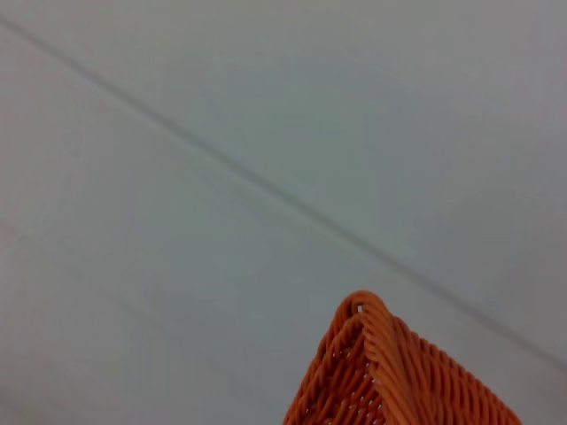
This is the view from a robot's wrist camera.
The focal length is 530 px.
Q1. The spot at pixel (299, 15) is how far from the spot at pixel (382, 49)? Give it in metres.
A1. 0.065 m

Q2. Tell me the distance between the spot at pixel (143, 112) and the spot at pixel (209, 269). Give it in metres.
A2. 0.134 m

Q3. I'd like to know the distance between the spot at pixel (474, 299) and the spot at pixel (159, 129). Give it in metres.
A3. 0.270 m

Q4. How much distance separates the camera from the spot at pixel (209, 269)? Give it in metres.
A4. 0.428 m

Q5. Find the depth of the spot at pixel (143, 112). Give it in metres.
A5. 0.420 m

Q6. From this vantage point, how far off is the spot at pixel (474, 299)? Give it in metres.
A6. 0.394 m

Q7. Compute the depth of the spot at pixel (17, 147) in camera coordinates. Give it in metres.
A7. 0.443 m

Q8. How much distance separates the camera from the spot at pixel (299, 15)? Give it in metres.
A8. 0.391 m

